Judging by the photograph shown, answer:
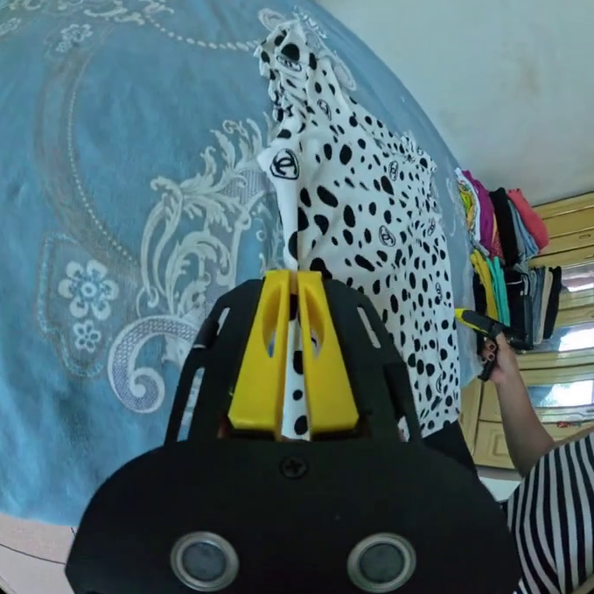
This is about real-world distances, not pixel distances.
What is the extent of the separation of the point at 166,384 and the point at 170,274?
0.290ft

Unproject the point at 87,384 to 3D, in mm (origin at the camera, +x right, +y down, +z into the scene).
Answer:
(-151, 66, 132)

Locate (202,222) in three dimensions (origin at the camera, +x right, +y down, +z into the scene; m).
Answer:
(-0.085, -0.066, 0.205)

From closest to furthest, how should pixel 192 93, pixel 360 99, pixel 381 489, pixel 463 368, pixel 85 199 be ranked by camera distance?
pixel 381 489 → pixel 85 199 → pixel 192 93 → pixel 360 99 → pixel 463 368

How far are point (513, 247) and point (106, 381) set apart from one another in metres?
1.721

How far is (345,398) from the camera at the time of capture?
6.9 cm

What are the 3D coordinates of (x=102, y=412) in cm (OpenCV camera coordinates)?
(-14.2, 8.8, 13.6)

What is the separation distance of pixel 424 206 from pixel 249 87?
1.609 feet

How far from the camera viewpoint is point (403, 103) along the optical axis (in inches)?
24.34

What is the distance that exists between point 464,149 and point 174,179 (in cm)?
146.8

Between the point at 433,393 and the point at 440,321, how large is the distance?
166 mm

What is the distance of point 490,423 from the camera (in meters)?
1.428

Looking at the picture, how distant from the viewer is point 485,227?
0.923 meters

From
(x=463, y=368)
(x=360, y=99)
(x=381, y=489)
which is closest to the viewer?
(x=381, y=489)

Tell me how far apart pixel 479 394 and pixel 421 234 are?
179.0cm

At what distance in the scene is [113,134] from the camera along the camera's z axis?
0.485ft

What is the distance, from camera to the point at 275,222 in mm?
252

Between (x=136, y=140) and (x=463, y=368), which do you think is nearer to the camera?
(x=136, y=140)

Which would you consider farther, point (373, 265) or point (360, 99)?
point (360, 99)

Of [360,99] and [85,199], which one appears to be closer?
[85,199]

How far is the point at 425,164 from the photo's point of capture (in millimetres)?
567

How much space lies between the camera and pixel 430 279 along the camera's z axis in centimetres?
50.0

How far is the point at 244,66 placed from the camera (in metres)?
0.242
